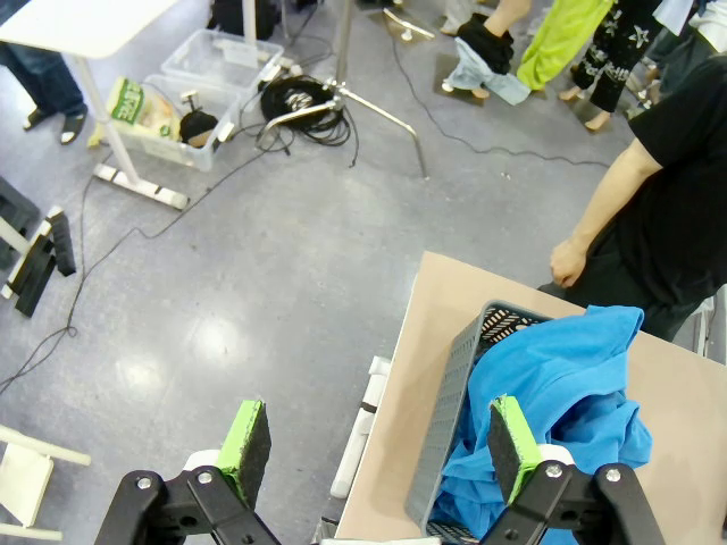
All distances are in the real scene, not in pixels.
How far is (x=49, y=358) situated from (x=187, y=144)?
1052 mm

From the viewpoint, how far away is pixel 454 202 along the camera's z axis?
1.740 metres

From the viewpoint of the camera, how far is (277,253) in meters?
1.533

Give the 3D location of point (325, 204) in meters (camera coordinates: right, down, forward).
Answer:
(-0.158, -0.270, 1.643)

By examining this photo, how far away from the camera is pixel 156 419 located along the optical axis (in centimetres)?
123.9

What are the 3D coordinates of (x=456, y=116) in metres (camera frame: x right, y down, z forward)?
(0.461, -0.786, 1.953)

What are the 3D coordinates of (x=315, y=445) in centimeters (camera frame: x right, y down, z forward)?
(-16.6, 58.0, 129.1)

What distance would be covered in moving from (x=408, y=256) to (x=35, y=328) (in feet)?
5.101

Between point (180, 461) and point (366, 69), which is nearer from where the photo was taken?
point (180, 461)

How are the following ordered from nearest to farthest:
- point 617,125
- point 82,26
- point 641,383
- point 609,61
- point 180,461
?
point 641,383 < point 82,26 < point 180,461 < point 609,61 < point 617,125

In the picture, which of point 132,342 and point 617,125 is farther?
point 617,125

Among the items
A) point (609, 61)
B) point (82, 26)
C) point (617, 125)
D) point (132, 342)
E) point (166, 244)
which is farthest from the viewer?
point (617, 125)

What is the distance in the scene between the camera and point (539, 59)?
6.254 ft

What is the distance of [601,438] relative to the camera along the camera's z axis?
318mm

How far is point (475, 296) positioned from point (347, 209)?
1088 millimetres

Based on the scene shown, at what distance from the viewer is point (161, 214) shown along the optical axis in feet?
5.025

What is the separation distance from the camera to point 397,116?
74.49 inches

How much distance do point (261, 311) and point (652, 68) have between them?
3.563 m

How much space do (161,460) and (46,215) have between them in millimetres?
1193

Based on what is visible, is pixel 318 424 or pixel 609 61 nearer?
pixel 318 424

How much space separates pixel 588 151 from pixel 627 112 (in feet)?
2.389

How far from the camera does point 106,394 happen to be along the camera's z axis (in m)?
1.237

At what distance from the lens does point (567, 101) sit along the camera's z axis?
7.171ft
